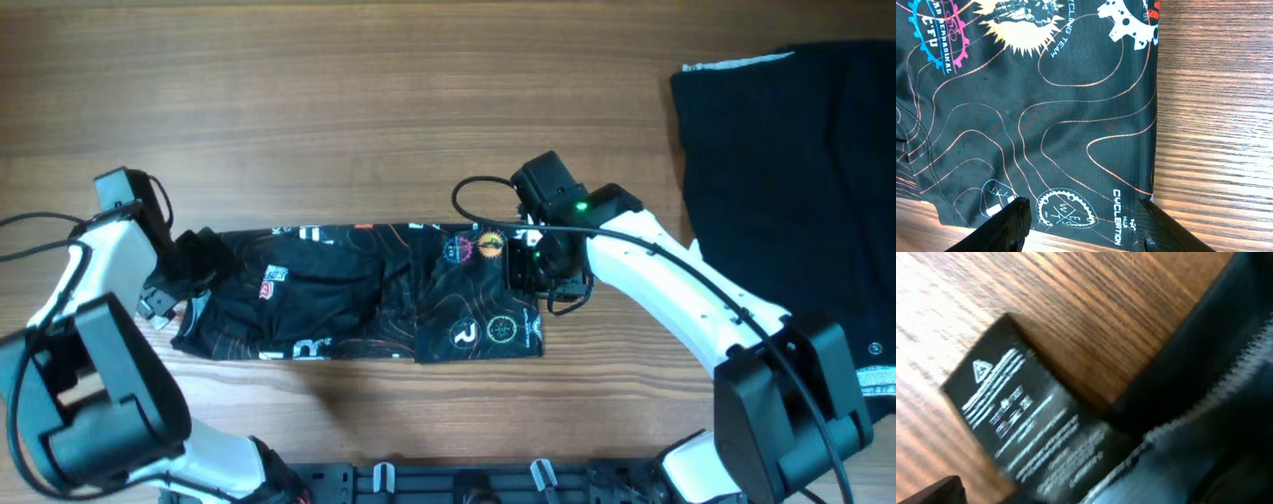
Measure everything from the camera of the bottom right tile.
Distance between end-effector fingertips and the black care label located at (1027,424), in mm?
~34 mm
